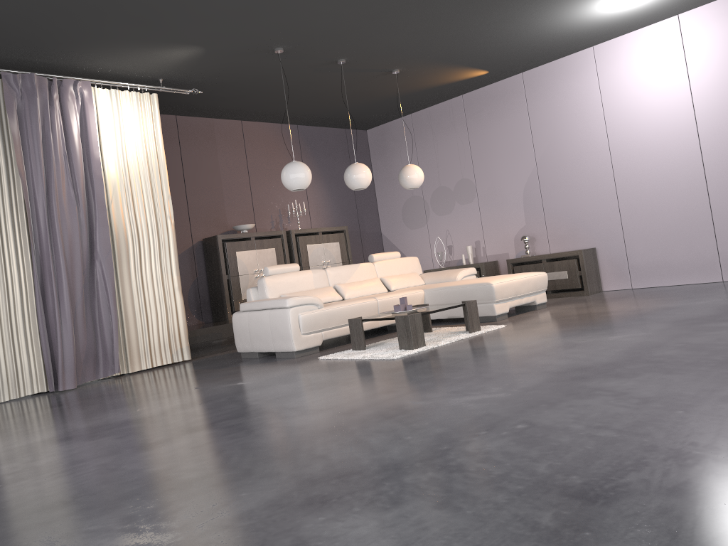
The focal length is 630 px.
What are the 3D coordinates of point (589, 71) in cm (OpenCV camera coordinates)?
(278, -210, 777)

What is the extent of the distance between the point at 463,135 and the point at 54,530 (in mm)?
7979

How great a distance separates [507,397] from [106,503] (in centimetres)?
172

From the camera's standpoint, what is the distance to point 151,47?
5853mm

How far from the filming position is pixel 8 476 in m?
2.75

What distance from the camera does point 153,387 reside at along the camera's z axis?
4921mm

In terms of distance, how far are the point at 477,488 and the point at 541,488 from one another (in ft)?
0.60

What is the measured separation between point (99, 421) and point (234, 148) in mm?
5424

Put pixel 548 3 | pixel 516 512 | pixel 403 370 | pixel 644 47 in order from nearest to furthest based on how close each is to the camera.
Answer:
pixel 516 512
pixel 403 370
pixel 548 3
pixel 644 47

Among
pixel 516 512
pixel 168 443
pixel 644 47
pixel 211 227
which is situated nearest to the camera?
pixel 516 512

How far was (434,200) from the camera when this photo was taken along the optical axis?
9638 millimetres

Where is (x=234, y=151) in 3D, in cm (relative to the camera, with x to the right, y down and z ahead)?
(-178, -124, 869)

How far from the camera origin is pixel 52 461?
2933mm

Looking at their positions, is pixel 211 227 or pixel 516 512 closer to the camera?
pixel 516 512

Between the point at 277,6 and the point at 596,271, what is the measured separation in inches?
193

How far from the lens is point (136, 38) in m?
5.60

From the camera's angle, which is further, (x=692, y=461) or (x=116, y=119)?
(x=116, y=119)

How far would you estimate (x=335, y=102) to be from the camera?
8.60 metres

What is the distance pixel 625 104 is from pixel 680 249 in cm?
181

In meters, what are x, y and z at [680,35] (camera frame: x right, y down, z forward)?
(3.52, -2.30, 7.01)

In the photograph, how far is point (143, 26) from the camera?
5.37 meters

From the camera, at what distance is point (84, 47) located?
18.5 feet

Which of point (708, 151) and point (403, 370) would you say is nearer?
point (403, 370)
